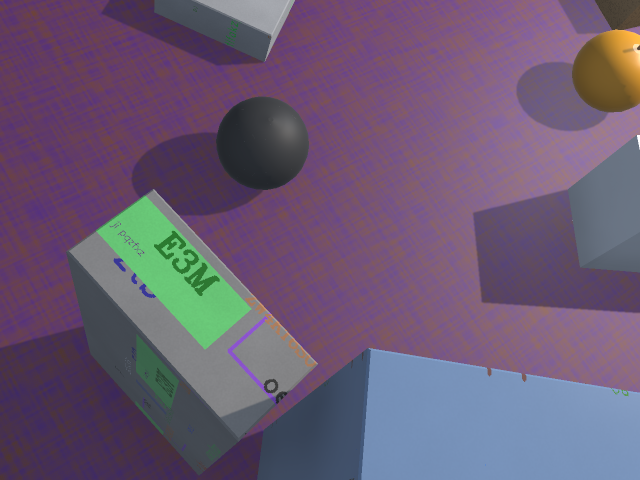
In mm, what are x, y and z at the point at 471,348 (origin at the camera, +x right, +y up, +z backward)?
(96, -69, -451)

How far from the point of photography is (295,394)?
0.413m

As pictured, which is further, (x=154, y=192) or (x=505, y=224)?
(x=505, y=224)

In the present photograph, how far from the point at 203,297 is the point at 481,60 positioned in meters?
0.367

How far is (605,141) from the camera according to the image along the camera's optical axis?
54.2 centimetres

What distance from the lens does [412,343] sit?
1.452 feet

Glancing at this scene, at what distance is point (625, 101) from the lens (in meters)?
0.516

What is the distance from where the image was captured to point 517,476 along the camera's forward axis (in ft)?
0.715

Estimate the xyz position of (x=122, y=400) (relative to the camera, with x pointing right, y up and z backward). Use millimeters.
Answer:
(-108, -88, -390)

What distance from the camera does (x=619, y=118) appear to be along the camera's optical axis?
1.817 feet

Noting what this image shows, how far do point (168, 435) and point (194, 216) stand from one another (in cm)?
13.6

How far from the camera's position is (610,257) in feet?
1.560

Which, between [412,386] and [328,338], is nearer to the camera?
[412,386]

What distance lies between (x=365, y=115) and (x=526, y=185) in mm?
126

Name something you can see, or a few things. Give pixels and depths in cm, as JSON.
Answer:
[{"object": "box", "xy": [181, 331], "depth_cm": 24.8}]

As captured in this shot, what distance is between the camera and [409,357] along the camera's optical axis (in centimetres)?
22.4

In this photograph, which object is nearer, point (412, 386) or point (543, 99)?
point (412, 386)

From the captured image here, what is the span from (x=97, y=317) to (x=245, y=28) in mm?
250
